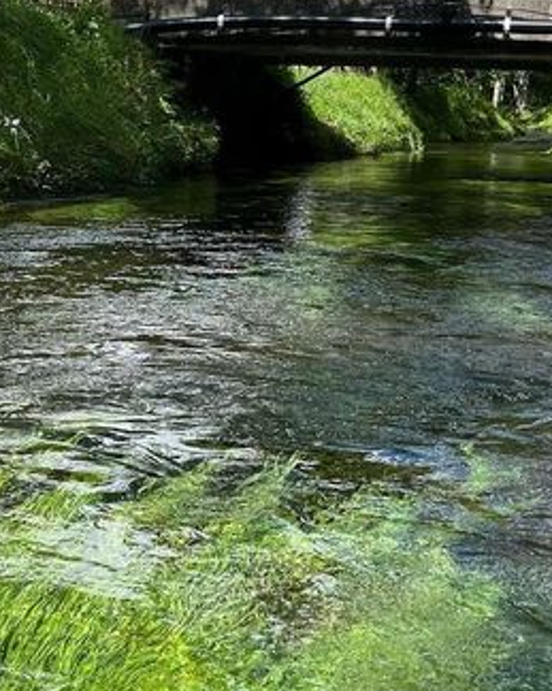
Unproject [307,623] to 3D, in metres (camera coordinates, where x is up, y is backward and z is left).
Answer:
(-0.76, -3.29, -0.09)

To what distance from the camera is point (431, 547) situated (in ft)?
12.9

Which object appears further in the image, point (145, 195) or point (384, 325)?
point (145, 195)

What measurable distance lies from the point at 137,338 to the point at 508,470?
284 centimetres

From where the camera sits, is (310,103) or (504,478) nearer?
(504,478)

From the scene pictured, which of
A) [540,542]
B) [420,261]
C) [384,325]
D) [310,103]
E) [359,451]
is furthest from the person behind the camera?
[310,103]

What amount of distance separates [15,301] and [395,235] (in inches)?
239

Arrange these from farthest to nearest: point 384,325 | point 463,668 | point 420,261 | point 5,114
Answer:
point 5,114
point 420,261
point 384,325
point 463,668

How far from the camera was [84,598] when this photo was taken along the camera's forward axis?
10.7 feet

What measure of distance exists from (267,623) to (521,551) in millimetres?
1100

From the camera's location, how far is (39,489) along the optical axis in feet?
13.8

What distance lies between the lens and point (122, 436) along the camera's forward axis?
4.97m

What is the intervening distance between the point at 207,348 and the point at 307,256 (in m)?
4.26

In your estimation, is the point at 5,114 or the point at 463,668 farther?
the point at 5,114

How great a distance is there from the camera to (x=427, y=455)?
501 cm

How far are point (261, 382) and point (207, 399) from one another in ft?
1.58

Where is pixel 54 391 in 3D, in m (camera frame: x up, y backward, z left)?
(-0.22, -5.66, 1.11)

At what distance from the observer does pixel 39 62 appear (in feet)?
53.4

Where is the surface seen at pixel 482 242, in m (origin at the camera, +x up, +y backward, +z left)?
(1.17, -12.65, -2.29)

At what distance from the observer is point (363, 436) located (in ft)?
17.2

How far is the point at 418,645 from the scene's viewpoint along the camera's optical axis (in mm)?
3229

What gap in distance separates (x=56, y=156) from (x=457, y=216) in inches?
216

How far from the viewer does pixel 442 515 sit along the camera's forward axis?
427 cm
